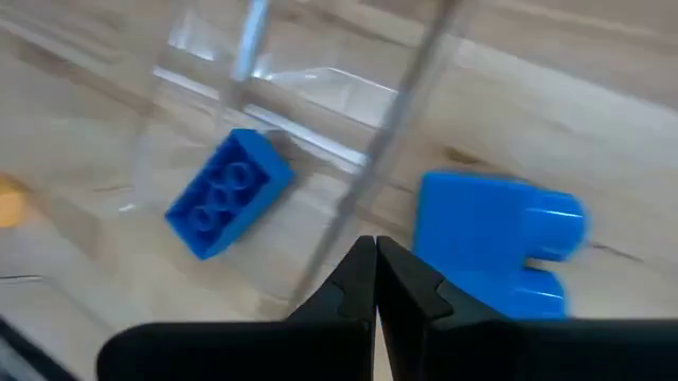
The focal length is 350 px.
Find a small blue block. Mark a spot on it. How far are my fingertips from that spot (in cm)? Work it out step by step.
Where the fingertips would meet: pixel (378, 250), depth ≈ 10.9 cm
Small blue block: pixel (246, 175), depth ≈ 16.8 cm
Forward = object depth - fingertip depth = 16.8 - 10.9 = 5.9 cm
Right of the fingertips ≈ -5.9 cm
Down from the fingertips ≈ -2.7 cm
Straight-line distance = √(forward² + right² + down²) = √(5.9² + (-5.9)² + (-2.7)²) = 8.8 cm
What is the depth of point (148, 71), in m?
0.208
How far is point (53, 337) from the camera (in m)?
0.276
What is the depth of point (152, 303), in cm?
23.4
